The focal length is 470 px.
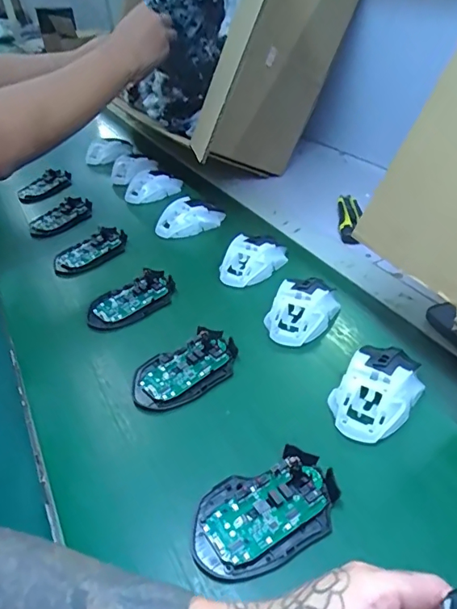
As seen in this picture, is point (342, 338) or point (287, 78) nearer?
point (342, 338)

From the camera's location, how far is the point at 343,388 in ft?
1.41

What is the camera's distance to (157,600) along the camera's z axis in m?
0.25

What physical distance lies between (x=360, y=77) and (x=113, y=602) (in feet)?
3.02

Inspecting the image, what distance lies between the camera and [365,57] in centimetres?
87.3

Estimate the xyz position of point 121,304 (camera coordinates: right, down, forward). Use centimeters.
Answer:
(-13.2, 0.0, 58.2)

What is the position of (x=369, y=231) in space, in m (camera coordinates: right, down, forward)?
(0.150, -0.078, 0.505)

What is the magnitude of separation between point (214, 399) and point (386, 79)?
0.76 m

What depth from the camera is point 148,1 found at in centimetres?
104.0

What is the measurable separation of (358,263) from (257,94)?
13.48 inches

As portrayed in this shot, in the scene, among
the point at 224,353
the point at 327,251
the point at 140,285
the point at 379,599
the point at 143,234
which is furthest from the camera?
the point at 143,234

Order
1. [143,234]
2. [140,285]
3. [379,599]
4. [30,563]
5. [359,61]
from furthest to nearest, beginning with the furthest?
1. [359,61]
2. [143,234]
3. [140,285]
4. [30,563]
5. [379,599]

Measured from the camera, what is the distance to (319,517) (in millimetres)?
353

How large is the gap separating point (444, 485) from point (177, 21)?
3.061ft

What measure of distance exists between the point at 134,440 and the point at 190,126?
0.60 m

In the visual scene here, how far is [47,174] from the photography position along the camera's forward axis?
93.9 cm

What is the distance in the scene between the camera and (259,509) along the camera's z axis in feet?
1.17

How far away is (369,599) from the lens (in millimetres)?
234

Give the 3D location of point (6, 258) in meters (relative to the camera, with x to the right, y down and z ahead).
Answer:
(-0.360, -0.075, 0.766)

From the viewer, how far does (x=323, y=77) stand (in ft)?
2.77

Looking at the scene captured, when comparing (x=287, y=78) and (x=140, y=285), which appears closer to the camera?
(x=140, y=285)

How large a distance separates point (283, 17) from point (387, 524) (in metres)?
0.70

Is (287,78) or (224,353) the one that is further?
(287,78)
